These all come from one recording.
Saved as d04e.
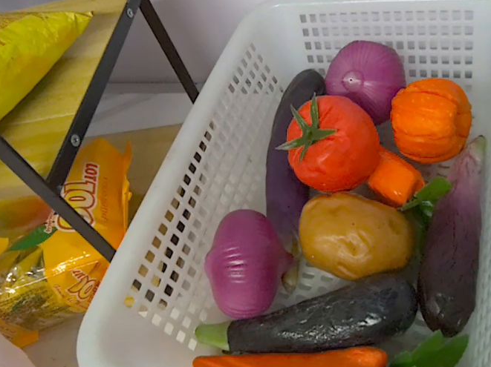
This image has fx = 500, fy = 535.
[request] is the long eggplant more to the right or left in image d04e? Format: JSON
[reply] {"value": "right"}
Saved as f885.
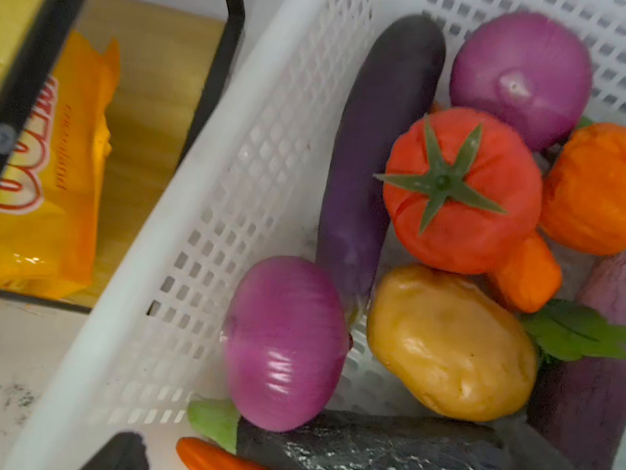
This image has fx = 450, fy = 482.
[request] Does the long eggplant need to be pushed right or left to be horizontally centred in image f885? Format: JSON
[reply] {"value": "left"}
